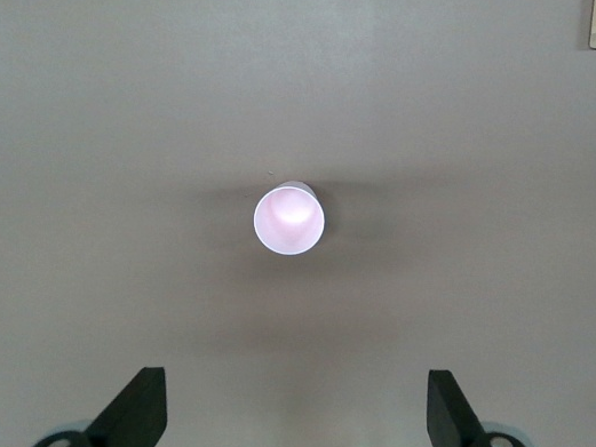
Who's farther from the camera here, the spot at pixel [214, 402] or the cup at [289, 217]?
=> the spot at pixel [214, 402]
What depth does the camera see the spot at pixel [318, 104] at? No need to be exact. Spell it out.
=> fifty-two centimetres
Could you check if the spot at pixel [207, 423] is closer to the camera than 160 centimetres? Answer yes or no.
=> yes
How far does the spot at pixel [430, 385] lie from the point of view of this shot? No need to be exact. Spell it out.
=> fifteen centimetres
